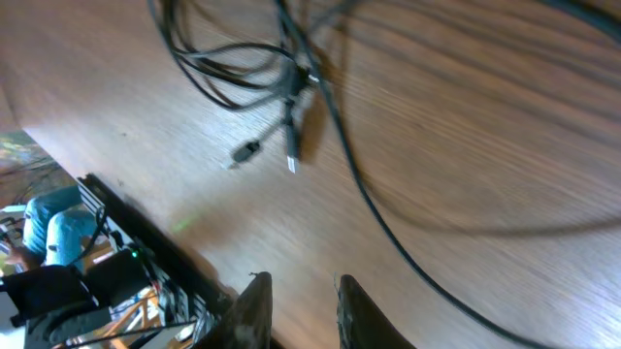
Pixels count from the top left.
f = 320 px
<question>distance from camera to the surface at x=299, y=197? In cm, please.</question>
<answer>Its depth is about 23.9cm.</answer>
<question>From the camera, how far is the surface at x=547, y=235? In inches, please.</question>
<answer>Looks like 5.8in.</answer>
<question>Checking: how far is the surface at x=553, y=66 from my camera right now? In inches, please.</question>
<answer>The camera is 4.9in from the surface at x=553, y=66.</answer>
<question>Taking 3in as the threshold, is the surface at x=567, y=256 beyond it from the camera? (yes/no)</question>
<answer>yes</answer>
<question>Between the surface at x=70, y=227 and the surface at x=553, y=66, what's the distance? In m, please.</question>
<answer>Around 1.745m, point to point.</answer>
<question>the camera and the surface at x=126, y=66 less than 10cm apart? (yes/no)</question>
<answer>no</answer>
